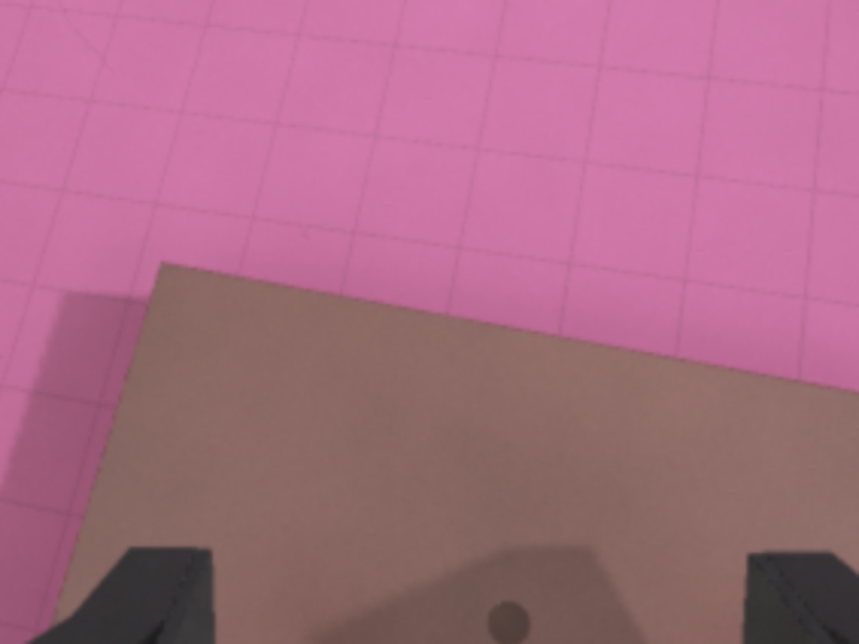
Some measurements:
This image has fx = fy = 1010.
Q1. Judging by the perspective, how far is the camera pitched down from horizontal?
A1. roughly 74 deg

